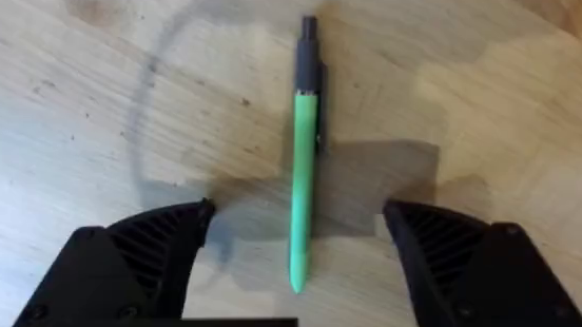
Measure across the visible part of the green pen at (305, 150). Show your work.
Physical span ~ 14.0 cm
Opposite edges: (299, 292), (311, 16)
Span in pixels = sqrt((311 - 299)**2 + (292 - 16)**2) = 276 px
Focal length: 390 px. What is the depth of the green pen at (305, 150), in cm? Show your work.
Distance = focal length * physical span / span in pixels = 390 * 14.0 / 276 = 19.8 cm
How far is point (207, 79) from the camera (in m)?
0.180
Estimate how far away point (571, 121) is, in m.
0.191
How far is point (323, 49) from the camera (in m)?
0.175
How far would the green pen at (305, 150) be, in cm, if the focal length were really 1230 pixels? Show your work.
Distance = focal length * physical span / span in pixels = 1230 * 14.0 / 276 = 62.4 cm
